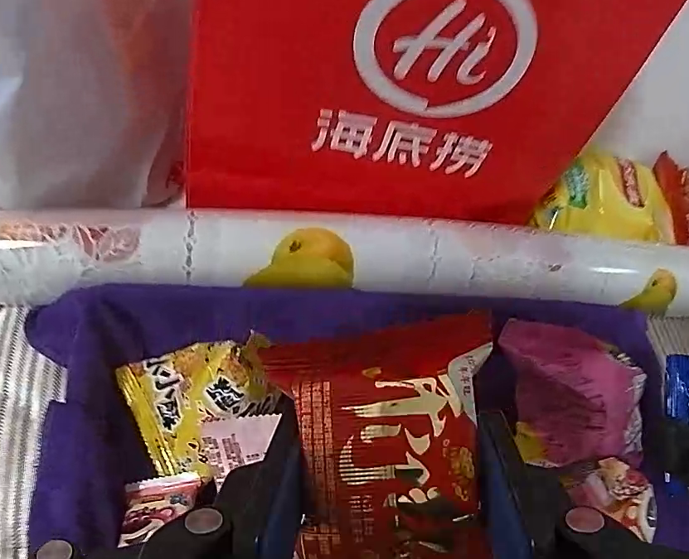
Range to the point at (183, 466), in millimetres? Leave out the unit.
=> 210
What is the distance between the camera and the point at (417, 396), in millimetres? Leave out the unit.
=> 105
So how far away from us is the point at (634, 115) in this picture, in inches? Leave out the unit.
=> 15.7
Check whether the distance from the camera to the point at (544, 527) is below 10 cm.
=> yep
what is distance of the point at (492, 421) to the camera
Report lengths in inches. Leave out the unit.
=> 4.2
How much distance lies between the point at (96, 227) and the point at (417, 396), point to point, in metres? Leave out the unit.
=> 0.181
